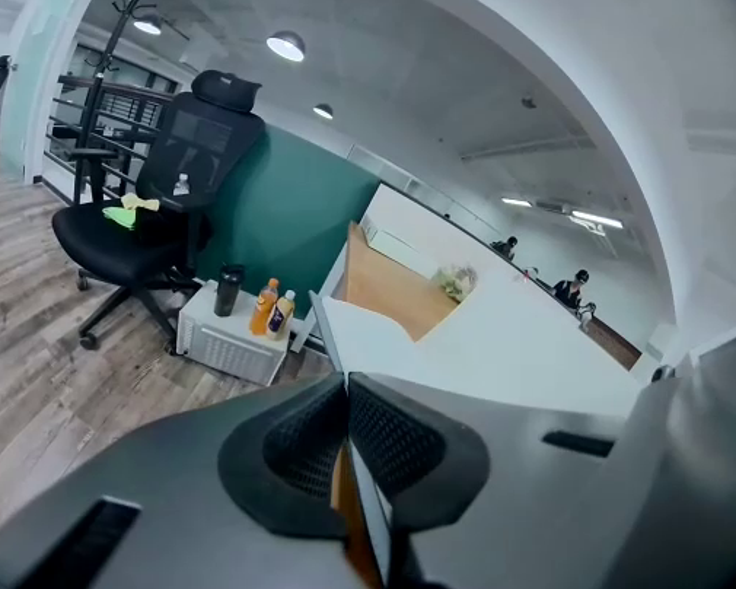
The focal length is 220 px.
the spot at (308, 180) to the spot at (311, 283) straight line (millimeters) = 501
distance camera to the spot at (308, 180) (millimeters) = 863
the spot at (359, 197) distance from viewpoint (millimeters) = 923
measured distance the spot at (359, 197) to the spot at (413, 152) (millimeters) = 4946
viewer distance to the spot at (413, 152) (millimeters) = 4684
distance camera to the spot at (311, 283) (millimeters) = 1081
